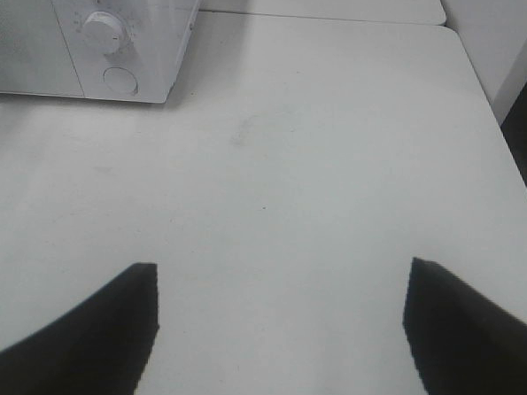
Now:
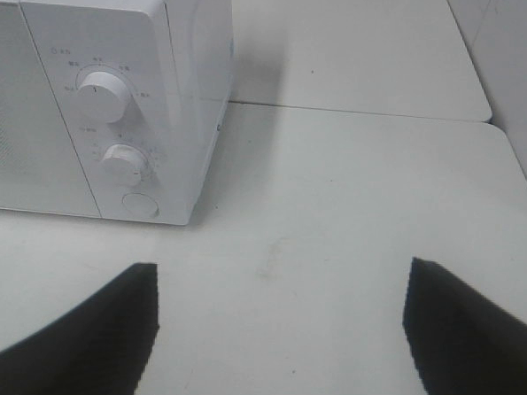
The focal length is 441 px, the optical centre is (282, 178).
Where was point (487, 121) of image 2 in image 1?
[442, 24]
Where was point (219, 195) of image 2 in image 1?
[194, 84]
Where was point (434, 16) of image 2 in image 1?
out of view
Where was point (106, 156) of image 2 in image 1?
[87, 21]
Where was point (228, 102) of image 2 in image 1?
[200, 9]
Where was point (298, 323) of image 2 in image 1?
[267, 176]
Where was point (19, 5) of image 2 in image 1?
out of view
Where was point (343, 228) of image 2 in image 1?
[308, 108]
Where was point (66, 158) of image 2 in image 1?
[50, 30]
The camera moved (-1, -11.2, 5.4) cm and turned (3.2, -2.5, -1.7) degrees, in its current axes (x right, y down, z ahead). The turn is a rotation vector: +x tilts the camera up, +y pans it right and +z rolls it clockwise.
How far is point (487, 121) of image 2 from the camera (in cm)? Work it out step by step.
In image 1: (442, 24)
Lens distortion: small
Corrected for the turn = (442, 24) rotated by (-3.2, 2.5, 1.7) degrees = (465, 54)
Disparity in y = 54 - 121 = -67 px
Pixels from centre = 54 - 178 = -124 px
Depth = (focal length * move down - pixels from centre * move ahead) / disparity = (441 * (-11.2) - (-124) * 5.4) / (-67) = (-4939.2 - (-669.6)) / (-67) = -4269.6 / (-67) = 63.7 cm
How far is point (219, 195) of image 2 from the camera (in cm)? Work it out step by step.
In image 1: (194, 84)
Lens distortion: small
Corrected for the turn = (194, 84) rotated by (-3.2, 2.5, 1.7) degrees = (217, 108)
Disparity in y = 108 - 195 = -87 px
Pixels from centre = 108 - 178 = -70 px
Depth = (focal length * move down - pixels from centre * move ahead) / disparity = (441 * (-11.2) - (-70) * 5.4) / (-87) = (-4939.2 - (-378)) / (-87) = -4561.2 / (-87) = 52.4 cm
